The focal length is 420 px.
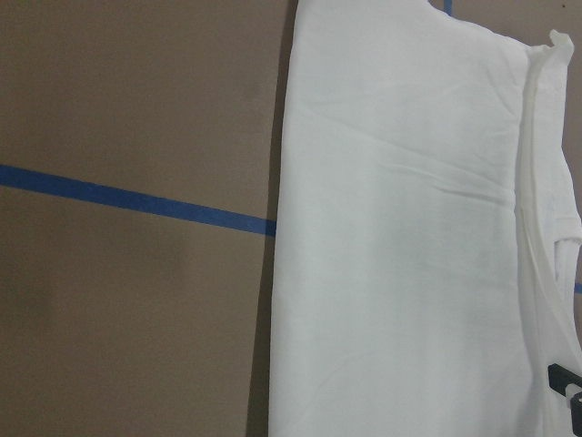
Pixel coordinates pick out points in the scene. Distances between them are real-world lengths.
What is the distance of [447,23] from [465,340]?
0.264 m

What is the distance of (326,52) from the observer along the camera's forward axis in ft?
0.977

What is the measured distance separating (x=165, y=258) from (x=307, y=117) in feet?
0.423

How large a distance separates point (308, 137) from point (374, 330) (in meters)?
0.136

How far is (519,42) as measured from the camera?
41.4cm

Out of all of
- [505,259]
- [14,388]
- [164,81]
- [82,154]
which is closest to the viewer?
[14,388]

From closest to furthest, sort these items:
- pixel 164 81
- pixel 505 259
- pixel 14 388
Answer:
pixel 14 388 → pixel 164 81 → pixel 505 259

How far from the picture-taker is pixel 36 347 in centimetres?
19.8

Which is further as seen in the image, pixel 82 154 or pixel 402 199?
pixel 402 199

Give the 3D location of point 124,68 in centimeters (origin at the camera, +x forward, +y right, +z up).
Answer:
(23.6, -9.3, 8.5)

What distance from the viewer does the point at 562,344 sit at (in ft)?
1.229

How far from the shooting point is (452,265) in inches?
12.90

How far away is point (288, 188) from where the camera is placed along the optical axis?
26.8cm

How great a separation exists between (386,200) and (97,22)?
21.2 centimetres

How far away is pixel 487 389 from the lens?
12.85 inches

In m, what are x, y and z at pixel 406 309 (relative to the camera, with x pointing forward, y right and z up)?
(0.299, 0.082, -0.063)

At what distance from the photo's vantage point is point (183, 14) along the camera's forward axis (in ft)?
0.844

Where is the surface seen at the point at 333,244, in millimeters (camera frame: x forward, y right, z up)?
(277, 27, -15)

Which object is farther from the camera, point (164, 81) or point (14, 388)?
point (164, 81)

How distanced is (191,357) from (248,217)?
0.283 ft

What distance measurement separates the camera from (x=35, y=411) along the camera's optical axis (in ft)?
0.637

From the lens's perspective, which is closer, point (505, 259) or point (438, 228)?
point (438, 228)

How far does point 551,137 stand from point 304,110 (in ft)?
0.919
